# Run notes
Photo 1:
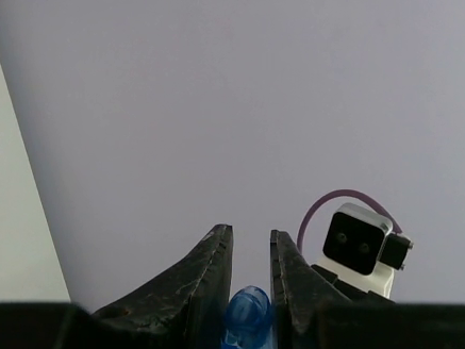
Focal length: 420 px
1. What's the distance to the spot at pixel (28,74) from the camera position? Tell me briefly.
Roughly 78.4 cm from the viewpoint.
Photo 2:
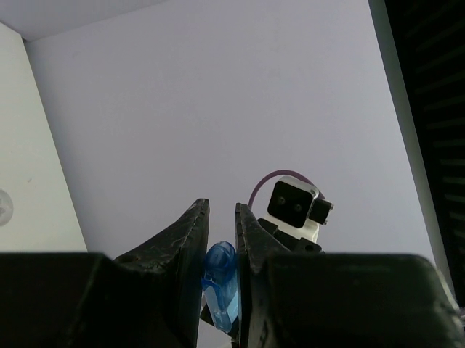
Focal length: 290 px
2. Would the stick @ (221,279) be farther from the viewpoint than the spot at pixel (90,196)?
No.
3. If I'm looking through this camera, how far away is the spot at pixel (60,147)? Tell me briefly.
74.5 cm from the camera.
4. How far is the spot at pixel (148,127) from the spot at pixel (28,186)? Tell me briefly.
Around 29.8 cm, point to point.
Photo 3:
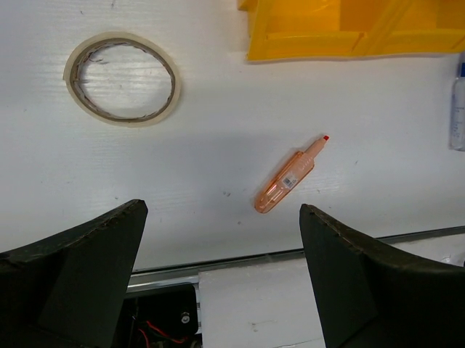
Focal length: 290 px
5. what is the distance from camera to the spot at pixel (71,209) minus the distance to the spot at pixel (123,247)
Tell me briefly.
17.0 cm behind.
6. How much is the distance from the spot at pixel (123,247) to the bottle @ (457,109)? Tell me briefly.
roughly 41.1 cm
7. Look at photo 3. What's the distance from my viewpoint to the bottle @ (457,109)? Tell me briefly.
34.7 cm from the camera.
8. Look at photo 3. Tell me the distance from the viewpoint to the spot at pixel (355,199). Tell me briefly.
The depth is 36.3 cm.
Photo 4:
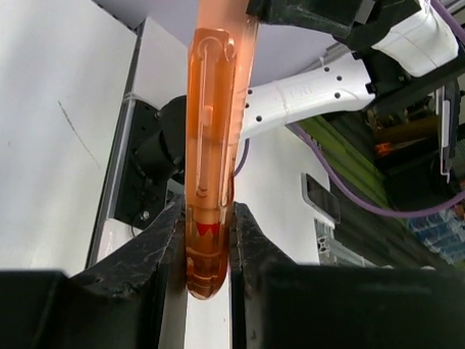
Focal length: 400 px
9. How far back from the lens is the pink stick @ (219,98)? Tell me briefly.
Maybe 9.4 cm.
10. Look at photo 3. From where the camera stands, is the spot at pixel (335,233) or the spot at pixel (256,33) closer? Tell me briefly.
The spot at pixel (335,233), it seems.
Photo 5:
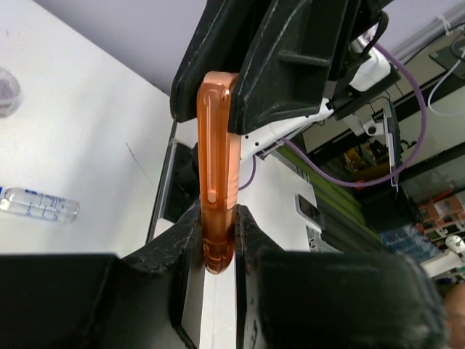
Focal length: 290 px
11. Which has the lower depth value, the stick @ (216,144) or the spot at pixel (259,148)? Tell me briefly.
That would be the stick @ (216,144).
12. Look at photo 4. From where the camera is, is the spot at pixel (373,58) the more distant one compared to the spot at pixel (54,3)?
No.
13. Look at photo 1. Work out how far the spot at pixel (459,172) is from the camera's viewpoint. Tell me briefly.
Close to 72.0 cm.
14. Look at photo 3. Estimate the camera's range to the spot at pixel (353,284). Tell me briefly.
Approximately 8.3 cm.
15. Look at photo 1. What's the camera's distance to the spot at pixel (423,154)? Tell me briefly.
The camera is 72.4 cm from the spot at pixel (423,154).
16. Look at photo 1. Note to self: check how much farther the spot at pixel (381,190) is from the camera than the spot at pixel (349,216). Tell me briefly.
Around 44.0 cm deeper.
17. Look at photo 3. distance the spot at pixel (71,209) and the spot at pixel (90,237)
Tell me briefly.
That's roughly 23.1 cm.
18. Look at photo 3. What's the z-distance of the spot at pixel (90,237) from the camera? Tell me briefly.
That's 9.5 cm.
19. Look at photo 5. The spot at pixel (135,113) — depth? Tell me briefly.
60.7 cm from the camera.
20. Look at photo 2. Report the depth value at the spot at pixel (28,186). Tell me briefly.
The depth is 57.4 cm.
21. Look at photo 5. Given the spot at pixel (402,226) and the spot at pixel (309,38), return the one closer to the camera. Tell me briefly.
The spot at pixel (309,38), by the look of it.
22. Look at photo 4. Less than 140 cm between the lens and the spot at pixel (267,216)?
Yes.
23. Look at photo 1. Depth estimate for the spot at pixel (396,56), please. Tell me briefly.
Close to 71.9 cm.
